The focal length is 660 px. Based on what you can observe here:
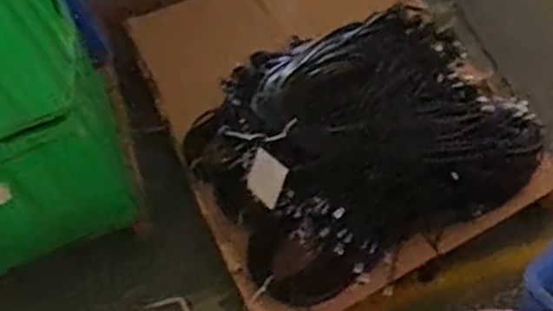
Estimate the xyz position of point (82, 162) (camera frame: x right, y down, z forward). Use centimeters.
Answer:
(-39.3, 1.7, 145.1)

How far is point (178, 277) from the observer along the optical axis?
1586 millimetres

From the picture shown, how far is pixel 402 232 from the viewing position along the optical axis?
1439mm

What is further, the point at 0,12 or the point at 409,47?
the point at 409,47

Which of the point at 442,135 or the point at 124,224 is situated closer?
the point at 442,135

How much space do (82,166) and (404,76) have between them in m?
0.70

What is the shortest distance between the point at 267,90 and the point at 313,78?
104 mm

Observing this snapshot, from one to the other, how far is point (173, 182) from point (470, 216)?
679 millimetres

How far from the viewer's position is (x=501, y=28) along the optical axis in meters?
2.09

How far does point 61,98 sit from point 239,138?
37.4 centimetres

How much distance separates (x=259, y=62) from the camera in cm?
157.5

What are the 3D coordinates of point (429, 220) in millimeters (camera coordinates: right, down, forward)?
(340, 143, 1444)

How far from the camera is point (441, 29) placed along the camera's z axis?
1.58m

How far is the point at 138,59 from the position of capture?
2340mm

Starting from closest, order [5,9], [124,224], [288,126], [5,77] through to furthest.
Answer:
1. [5,9]
2. [5,77]
3. [288,126]
4. [124,224]

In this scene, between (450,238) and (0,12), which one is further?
(450,238)

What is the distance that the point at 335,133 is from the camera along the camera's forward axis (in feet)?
4.65

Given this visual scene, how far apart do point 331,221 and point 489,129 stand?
1.388 ft

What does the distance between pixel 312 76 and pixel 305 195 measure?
0.869ft

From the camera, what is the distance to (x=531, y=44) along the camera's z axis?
2.00 meters

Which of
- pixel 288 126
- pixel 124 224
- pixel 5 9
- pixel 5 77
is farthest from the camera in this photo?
pixel 124 224

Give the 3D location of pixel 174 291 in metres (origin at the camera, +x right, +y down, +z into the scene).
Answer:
(-0.236, 0.319, 1.583)

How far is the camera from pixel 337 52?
1.50m
